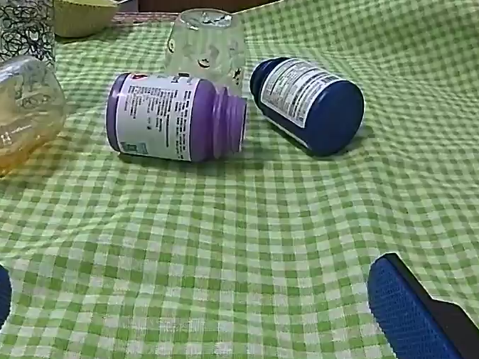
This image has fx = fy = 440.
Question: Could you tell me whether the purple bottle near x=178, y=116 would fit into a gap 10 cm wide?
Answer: Yes

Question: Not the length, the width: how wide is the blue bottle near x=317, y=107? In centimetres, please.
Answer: Approx. 6.1 cm

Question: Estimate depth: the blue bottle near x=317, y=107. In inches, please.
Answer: Approx. 12.7 in

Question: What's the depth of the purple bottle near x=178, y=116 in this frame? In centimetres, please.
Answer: Approx. 30.8 cm

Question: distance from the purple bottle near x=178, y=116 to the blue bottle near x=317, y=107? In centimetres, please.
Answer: Approx. 10.6 cm

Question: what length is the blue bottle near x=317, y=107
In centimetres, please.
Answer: Approx. 10.4 cm

